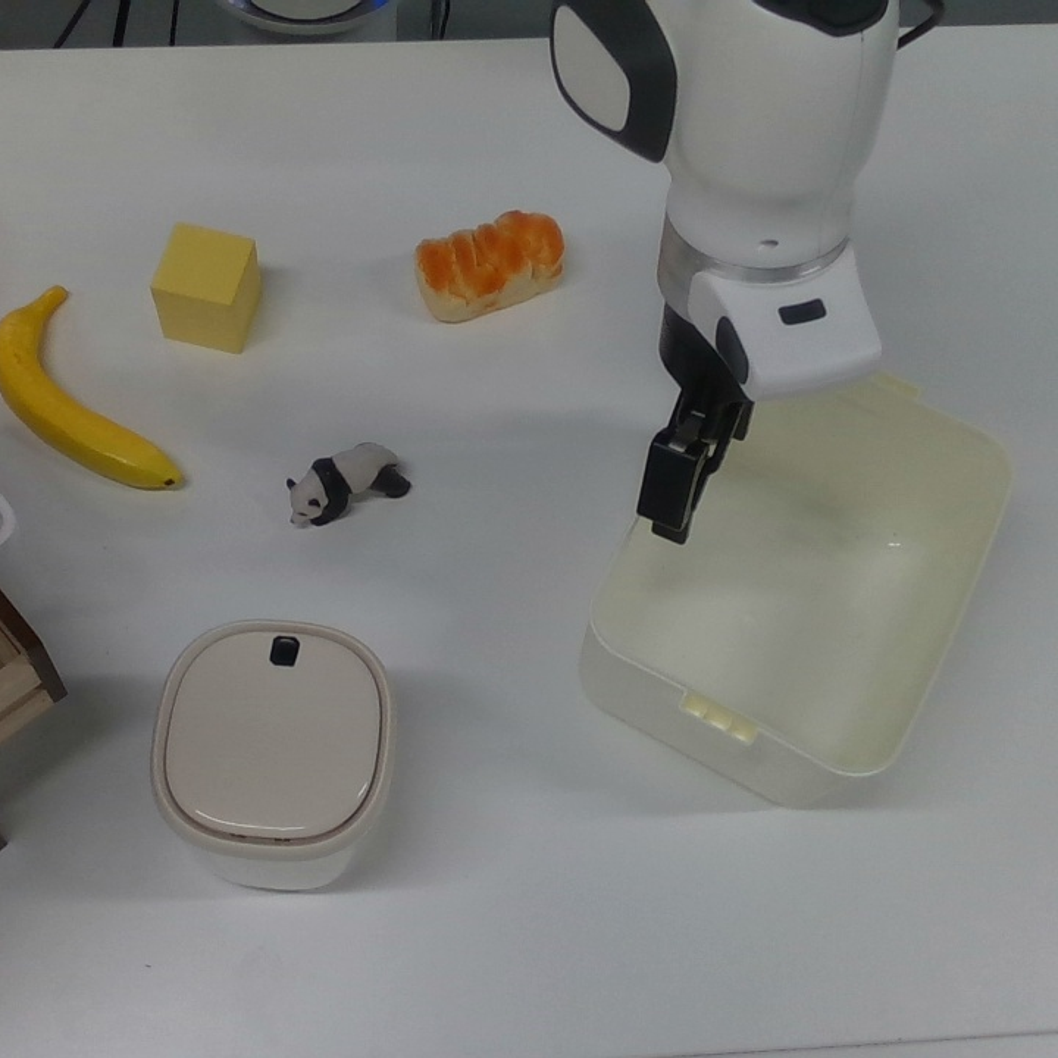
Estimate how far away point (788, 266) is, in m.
0.609
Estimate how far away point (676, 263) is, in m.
0.638
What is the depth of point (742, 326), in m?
0.612
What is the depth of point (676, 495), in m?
0.715
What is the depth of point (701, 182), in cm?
59.3
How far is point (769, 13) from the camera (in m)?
0.520
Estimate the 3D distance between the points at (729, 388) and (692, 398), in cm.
2.3
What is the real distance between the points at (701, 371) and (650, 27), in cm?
18.0
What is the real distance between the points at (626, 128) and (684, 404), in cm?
16.4
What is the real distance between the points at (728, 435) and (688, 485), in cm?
4.4
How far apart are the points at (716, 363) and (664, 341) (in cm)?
3.4
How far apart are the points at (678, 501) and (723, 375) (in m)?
0.076
